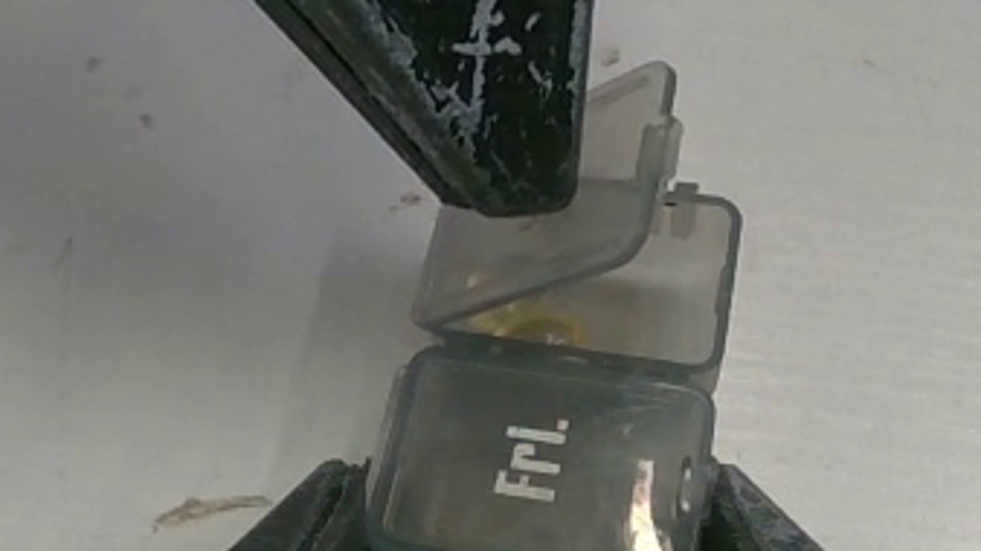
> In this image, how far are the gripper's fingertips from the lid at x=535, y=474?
Around 0.017 meters.
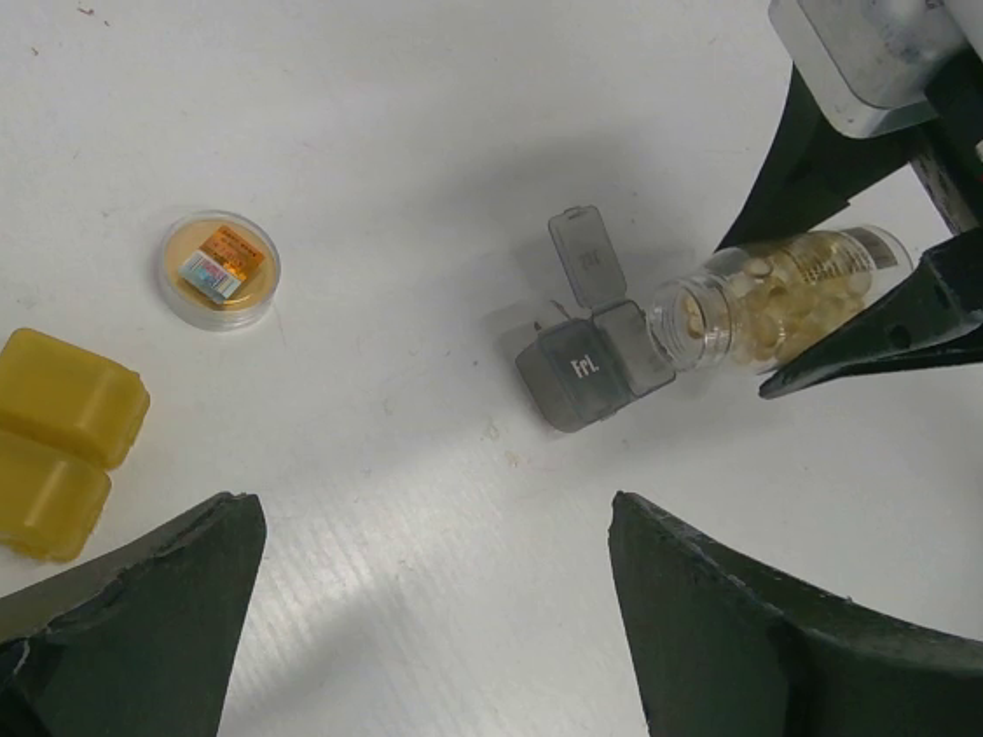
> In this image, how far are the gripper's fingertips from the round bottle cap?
Around 0.128 meters.
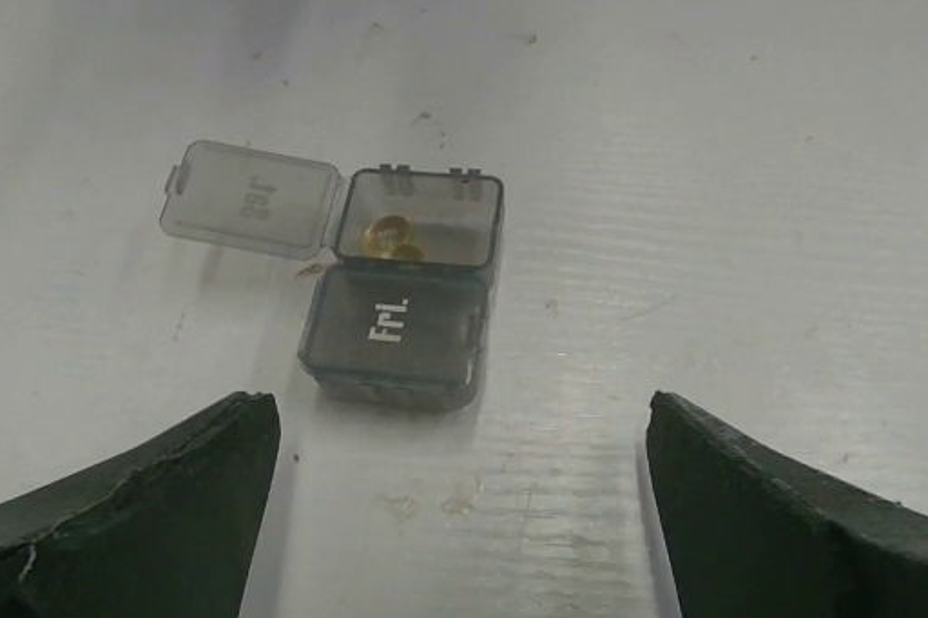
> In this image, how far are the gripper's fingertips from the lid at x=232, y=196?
Around 0.077 meters.
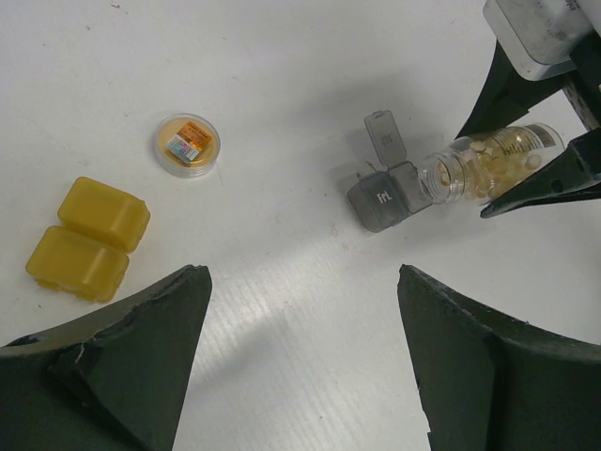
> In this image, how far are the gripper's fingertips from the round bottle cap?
Around 0.127 meters.
